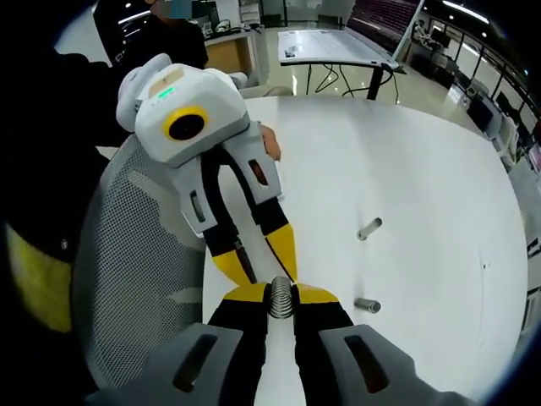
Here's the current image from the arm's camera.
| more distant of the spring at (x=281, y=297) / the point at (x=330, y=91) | the point at (x=330, y=91) |
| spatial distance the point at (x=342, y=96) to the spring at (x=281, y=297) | 19.5 in |
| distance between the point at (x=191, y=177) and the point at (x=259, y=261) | 6.2 in |
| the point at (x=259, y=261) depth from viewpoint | 9.6 in |
